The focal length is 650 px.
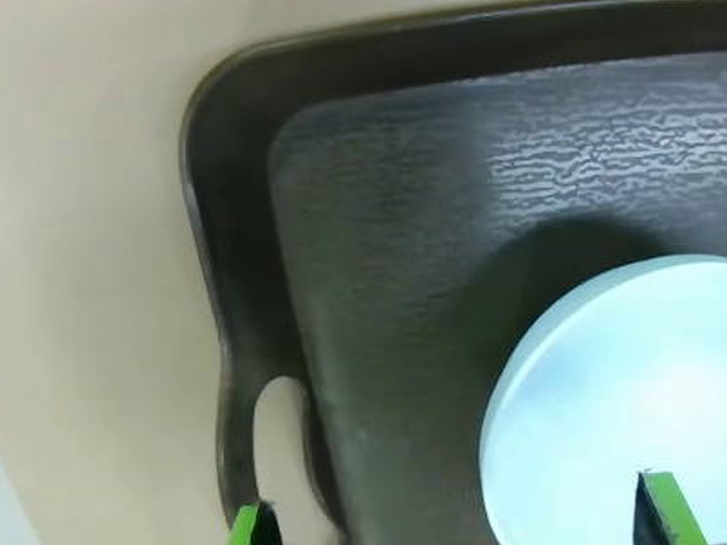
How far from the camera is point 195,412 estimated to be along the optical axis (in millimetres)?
218

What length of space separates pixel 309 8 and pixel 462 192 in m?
0.074

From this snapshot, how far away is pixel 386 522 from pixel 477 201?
0.411ft

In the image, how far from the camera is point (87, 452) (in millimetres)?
219

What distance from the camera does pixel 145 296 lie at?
0.670 ft

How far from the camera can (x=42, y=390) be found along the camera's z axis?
0.210 meters

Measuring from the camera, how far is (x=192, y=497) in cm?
22.8

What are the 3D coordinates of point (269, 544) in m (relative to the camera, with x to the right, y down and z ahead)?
(-0.019, 0.055, 0.124)

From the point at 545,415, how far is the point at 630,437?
0.114ft

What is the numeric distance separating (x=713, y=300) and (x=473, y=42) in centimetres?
11.3

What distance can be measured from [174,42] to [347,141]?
0.061 m

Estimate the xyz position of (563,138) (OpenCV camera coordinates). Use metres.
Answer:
(0.063, -0.043, 0.198)

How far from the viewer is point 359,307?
21.0cm

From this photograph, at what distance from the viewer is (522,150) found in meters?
0.199

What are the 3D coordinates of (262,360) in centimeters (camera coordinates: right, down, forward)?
(-3.3, 2.9, 21.3)

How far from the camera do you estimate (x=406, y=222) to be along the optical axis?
20.3 centimetres

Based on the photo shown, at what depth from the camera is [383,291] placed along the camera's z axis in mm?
209

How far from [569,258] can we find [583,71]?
0.062 meters
